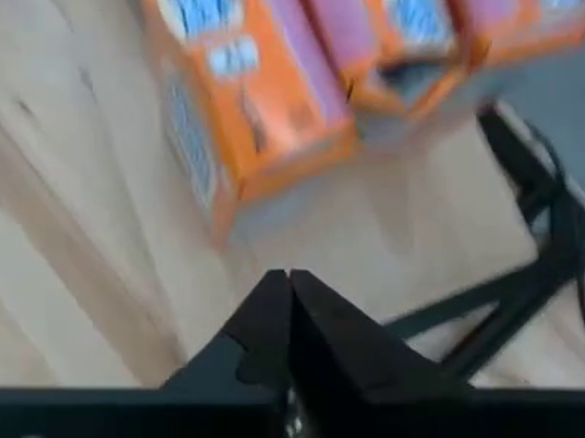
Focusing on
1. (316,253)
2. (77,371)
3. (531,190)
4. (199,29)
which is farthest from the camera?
(531,190)

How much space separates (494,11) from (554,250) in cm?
34.1

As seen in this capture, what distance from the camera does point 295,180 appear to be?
141mm

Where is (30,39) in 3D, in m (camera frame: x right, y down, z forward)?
(-0.224, -0.154, 0.387)

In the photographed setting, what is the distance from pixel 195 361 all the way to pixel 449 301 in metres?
0.219

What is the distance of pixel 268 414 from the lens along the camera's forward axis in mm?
34

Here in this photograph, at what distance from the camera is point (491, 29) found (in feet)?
0.502

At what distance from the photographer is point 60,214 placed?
1.208 ft

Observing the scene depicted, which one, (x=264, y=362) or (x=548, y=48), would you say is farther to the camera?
(x=548, y=48)

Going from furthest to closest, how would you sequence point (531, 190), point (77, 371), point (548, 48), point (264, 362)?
point (531, 190) > point (77, 371) > point (548, 48) > point (264, 362)

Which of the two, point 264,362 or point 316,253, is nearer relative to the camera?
point 264,362

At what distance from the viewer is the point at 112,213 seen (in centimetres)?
37.6

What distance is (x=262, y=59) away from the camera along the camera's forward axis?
13.2 cm

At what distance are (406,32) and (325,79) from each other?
3.0 centimetres

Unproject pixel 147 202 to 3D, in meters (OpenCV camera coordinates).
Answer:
(-0.076, -0.008, 0.244)

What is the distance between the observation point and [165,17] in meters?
0.130

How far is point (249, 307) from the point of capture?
83 mm

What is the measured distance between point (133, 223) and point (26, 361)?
13.0 centimetres

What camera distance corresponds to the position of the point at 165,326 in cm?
36.6

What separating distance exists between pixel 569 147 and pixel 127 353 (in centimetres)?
148.8

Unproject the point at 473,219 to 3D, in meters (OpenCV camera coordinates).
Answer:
(0.096, 0.000, 0.272)

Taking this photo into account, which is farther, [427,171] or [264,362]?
[427,171]

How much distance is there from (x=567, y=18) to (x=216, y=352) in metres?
0.153
